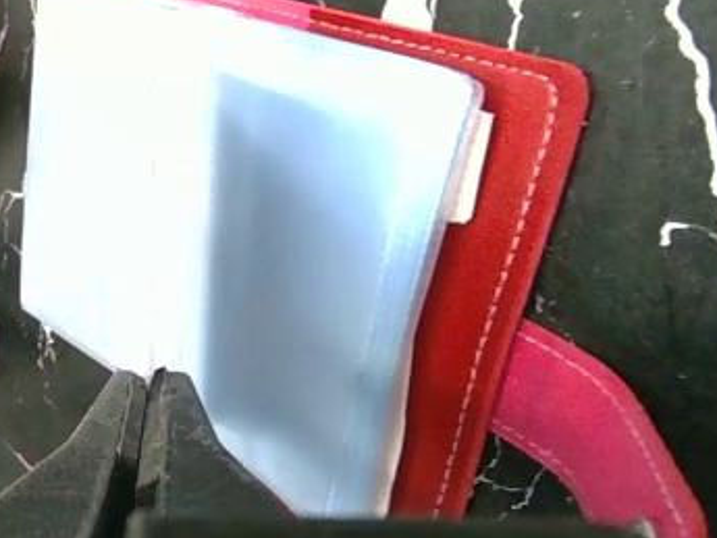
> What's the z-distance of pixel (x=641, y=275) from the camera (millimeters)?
145 millimeters or so.
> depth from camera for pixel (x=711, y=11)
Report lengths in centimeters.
Close to 13.4 centimeters.
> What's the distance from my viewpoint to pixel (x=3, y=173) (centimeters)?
The camera is 27.6 centimeters from pixel (x=3, y=173).
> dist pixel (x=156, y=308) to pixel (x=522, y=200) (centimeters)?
Looks like 8.7 centimeters.
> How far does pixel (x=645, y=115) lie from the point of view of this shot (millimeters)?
Roughly 141 millimeters.
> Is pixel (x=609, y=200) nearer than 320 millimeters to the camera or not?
Yes
